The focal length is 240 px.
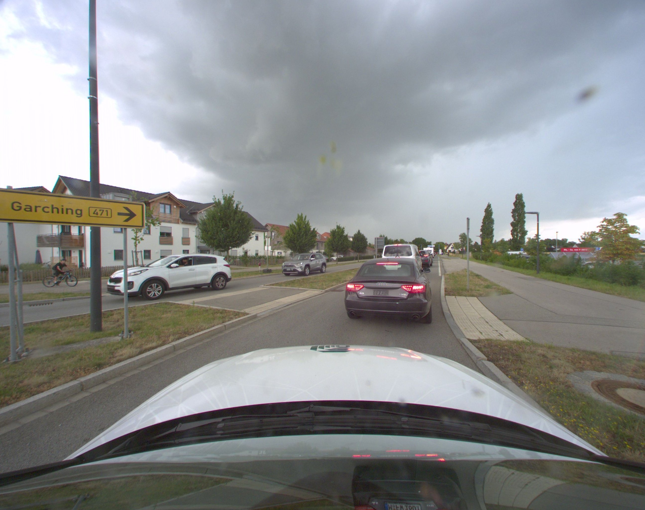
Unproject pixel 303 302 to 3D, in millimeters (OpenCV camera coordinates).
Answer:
(-773, 1559, 7822)

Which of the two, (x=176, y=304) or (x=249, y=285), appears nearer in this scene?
(x=176, y=304)

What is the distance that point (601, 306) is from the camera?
6220 mm

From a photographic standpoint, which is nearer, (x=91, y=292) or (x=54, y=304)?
(x=54, y=304)

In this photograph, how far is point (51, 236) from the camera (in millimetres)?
28940

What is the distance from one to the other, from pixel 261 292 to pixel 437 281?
845 cm

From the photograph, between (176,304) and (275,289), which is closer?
(176,304)

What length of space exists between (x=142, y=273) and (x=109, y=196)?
2447 cm

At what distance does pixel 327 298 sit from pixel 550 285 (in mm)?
9777

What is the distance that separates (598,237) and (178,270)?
2743 centimetres

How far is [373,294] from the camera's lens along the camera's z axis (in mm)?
4726

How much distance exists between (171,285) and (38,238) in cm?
3560

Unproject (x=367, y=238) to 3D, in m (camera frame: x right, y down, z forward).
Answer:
(8.93, -3.23, 53.00)

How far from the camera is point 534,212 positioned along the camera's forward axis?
15.3 meters

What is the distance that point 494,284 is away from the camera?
10300 mm

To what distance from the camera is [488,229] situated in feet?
224

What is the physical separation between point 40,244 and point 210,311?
1343 inches

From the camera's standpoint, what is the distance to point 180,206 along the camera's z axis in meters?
31.2

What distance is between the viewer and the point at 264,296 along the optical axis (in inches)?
342

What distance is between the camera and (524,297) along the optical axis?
738cm

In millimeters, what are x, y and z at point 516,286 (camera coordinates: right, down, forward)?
(7645, 1318, 9750)

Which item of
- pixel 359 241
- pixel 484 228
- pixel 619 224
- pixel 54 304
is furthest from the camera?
pixel 484 228

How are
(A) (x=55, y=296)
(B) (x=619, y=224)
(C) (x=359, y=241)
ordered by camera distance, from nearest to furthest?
(A) (x=55, y=296) → (B) (x=619, y=224) → (C) (x=359, y=241)
